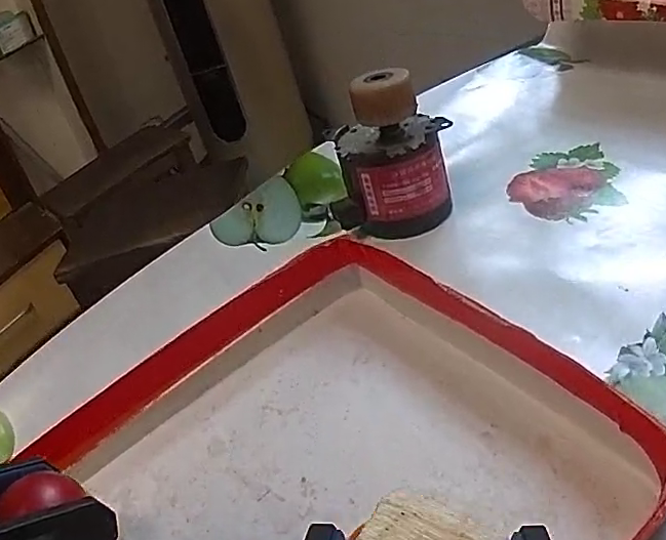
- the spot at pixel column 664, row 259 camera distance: 28.3 cm
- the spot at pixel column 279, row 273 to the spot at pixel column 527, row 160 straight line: 18.8 cm
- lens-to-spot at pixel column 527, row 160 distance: 39.3 cm
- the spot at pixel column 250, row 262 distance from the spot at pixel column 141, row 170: 119.2 cm
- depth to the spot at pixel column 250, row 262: 37.4 cm
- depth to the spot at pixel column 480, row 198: 37.1 cm
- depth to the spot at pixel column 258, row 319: 30.8 cm
